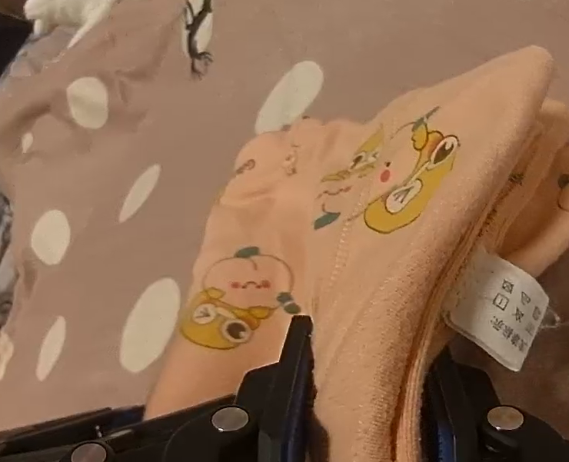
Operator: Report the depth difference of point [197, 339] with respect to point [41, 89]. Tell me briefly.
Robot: About -38 cm.
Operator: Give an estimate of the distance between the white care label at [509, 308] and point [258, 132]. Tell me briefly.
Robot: Somewhere around 28 cm.
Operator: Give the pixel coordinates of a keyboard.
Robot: The camera can't see the keyboard from here.
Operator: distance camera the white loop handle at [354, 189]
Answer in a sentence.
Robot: There isn't a white loop handle in this view.
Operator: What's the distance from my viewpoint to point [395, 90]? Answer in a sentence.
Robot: I'd estimate 26 cm.
